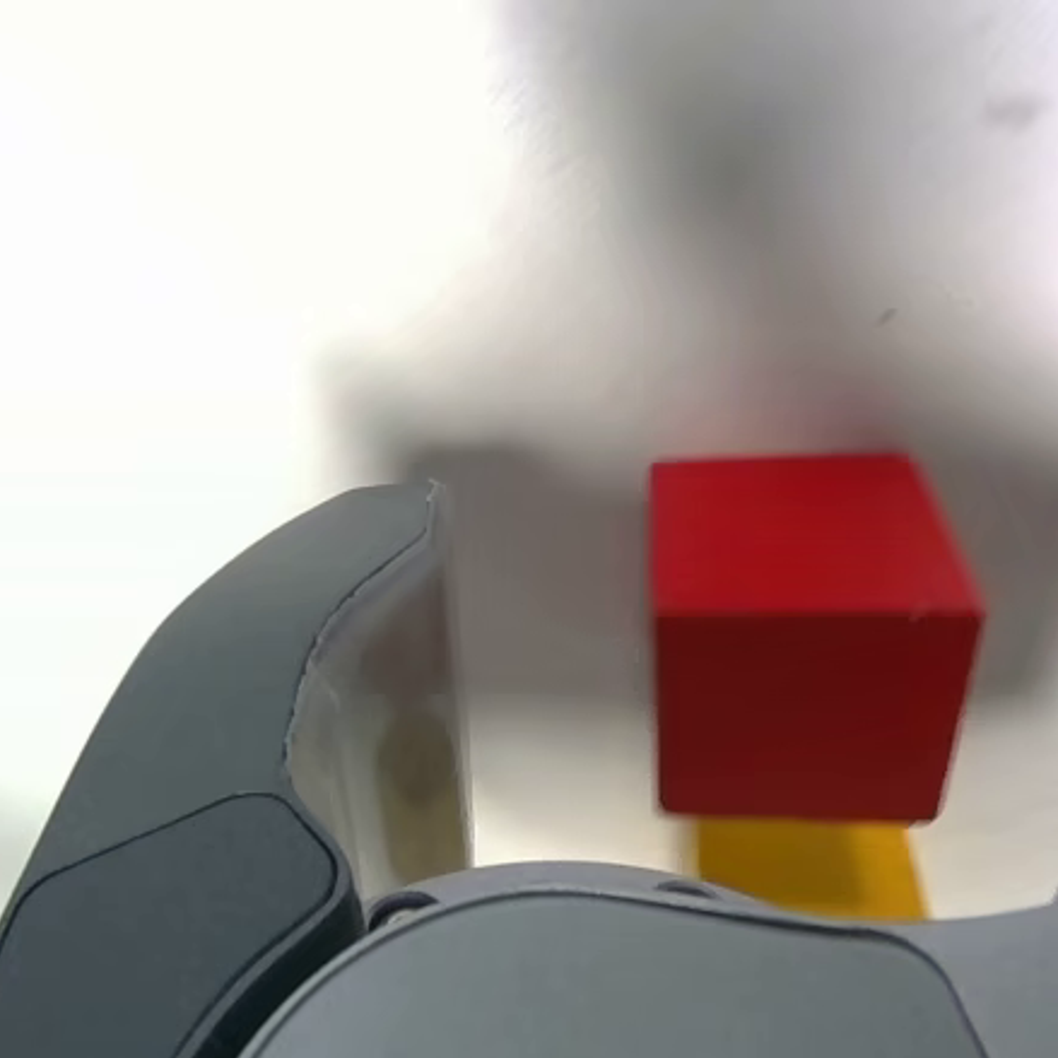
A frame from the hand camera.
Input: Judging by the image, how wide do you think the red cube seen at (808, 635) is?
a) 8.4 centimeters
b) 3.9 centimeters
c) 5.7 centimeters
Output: b)
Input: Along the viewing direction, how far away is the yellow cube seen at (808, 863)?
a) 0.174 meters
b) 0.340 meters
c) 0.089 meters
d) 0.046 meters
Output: a)
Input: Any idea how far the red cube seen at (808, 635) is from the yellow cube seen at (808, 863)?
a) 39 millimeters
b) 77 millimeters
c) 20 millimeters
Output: b)
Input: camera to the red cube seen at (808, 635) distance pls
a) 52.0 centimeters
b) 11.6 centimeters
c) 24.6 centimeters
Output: b)
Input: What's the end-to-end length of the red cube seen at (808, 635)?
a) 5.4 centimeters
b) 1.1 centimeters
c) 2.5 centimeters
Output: a)
